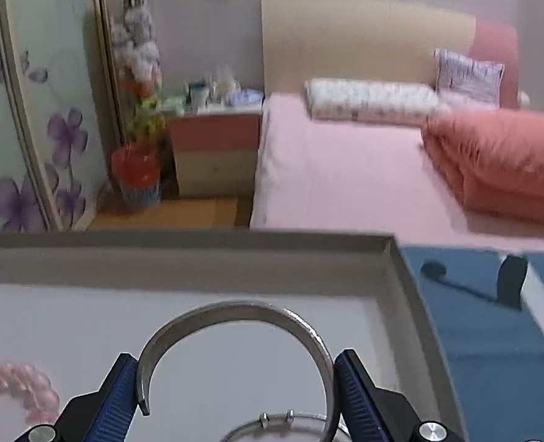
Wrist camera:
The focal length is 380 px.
- Give me the depth of point (168, 214).
- 71.1 inches
- Relative to point (177, 431), how far back does point (524, 201) sit?
- 29.1 inches
- Please tell me whether point (466, 377) or point (520, 169) is farther from the camera.
- point (520, 169)
- Please report the distance between the lens and point (469, 53).
- 68.4 inches
